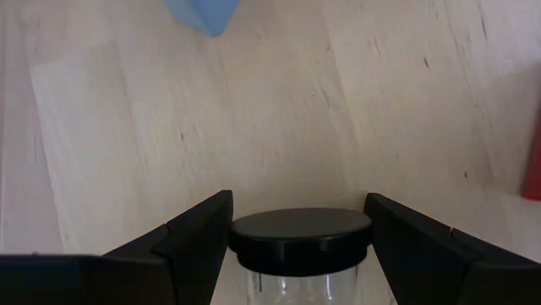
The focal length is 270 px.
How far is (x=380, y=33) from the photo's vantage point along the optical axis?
105 mm

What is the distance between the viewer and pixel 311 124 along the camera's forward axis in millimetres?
108

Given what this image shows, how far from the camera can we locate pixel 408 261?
77 millimetres

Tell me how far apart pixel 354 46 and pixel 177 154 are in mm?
84

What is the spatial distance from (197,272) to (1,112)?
13.0cm

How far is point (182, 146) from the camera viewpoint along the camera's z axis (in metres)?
0.12

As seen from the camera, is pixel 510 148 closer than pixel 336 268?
No

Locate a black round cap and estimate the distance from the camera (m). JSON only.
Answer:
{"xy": [300, 235], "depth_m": 0.074}

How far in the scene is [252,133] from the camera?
0.11 metres

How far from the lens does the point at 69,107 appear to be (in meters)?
0.12

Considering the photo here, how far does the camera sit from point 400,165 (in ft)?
0.34

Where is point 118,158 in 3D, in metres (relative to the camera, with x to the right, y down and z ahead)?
(-0.067, 0.001, 0.118)

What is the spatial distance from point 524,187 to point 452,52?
5.5 centimetres

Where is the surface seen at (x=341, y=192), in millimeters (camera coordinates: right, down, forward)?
(26, 14, 105)

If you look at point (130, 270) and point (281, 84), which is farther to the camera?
point (281, 84)

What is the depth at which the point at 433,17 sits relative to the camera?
0.337 feet

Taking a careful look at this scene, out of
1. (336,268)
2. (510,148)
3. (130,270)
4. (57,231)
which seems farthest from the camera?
(57,231)
